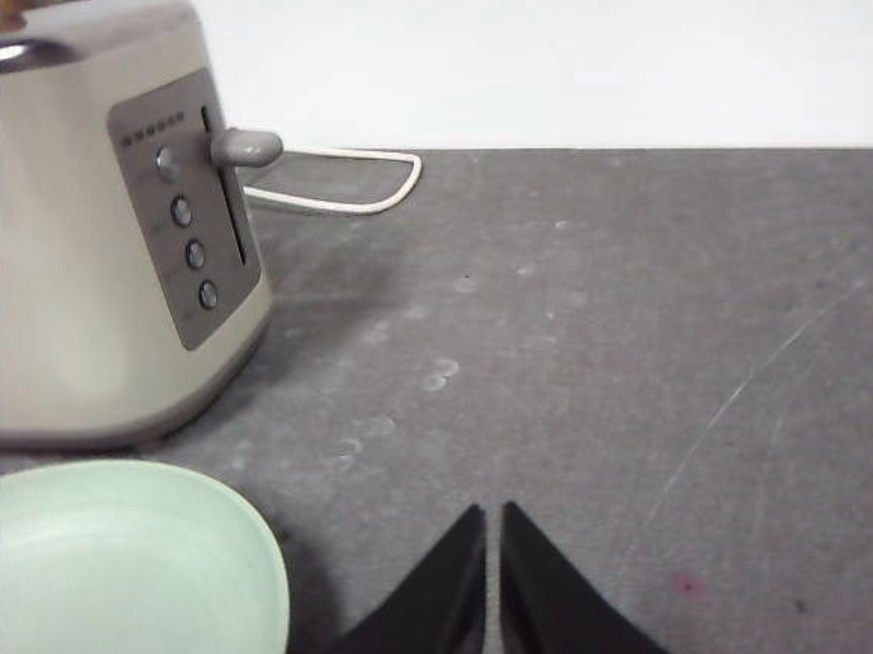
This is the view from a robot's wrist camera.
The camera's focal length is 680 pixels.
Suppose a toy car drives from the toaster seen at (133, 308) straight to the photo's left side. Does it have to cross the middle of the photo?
no

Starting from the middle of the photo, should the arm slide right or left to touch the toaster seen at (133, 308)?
left

